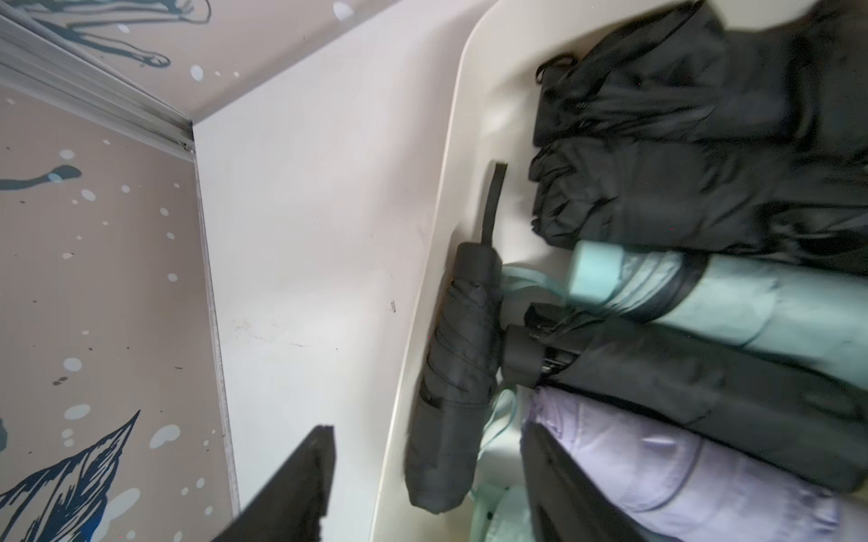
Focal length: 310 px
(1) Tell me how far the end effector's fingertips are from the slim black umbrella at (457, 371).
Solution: approximately 8.9 centimeters
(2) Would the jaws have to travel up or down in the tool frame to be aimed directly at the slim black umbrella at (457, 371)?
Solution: down
